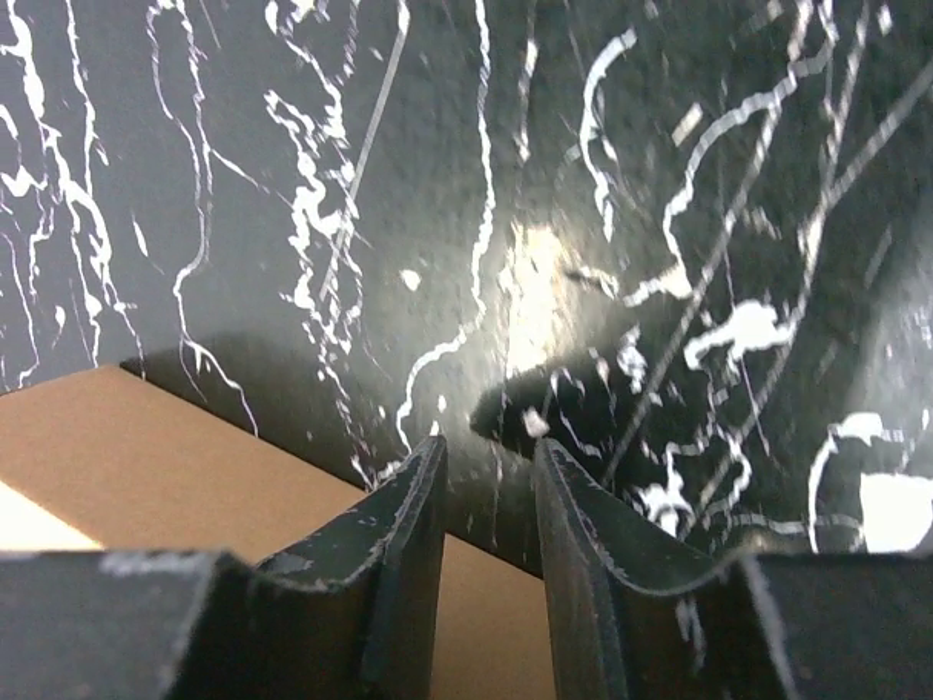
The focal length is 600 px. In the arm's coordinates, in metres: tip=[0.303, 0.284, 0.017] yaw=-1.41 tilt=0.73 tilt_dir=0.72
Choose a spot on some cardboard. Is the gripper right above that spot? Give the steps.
Cardboard: pixel (111, 464)
Where the gripper would land: (505, 440)
Gap right in the picture ~ -0.096 m
Gap up in the picture ~ -0.007 m
Picture right, in the arm's axes = (cos(yaw), sin(yaw)) = (cos(-1.41), sin(-1.41)) = (0.160, -0.987)
Picture up, in the arm's axes = (-sin(yaw), cos(yaw)) = (0.987, 0.160)
Move = gap right * picture right + gap up * picture up = -0.096 * (0.160, -0.987) + (-0.007) * (0.987, 0.160) = (-0.022, 0.094) m
New position = tip + move = (0.303, 0.284) + (-0.022, 0.094) = (0.281, 0.378) m
Distance to move = sqrt((-0.022)**2 + 0.094**2) = 0.097 m
Lined up (within 0.02 m)? 0.097 >= 0.02, so no
